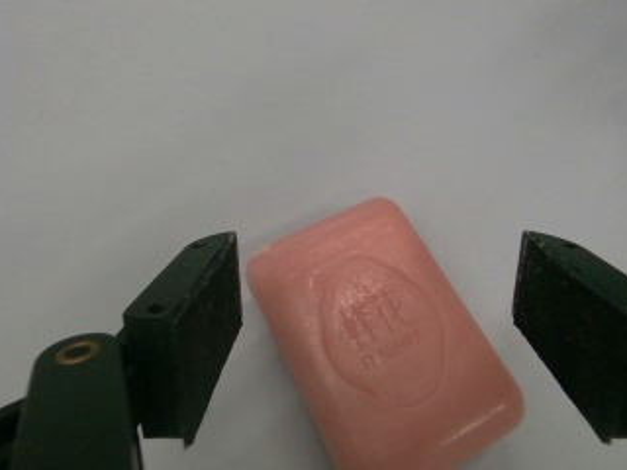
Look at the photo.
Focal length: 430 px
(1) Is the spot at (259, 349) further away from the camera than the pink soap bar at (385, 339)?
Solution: yep
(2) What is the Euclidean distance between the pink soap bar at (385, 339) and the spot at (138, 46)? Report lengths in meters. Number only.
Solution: 0.177
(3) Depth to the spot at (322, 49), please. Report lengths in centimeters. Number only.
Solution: 19.9
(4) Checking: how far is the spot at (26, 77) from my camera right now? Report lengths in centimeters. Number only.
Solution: 19.4
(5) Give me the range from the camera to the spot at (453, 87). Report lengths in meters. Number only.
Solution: 0.189
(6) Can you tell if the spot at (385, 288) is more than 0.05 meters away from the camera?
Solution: yep
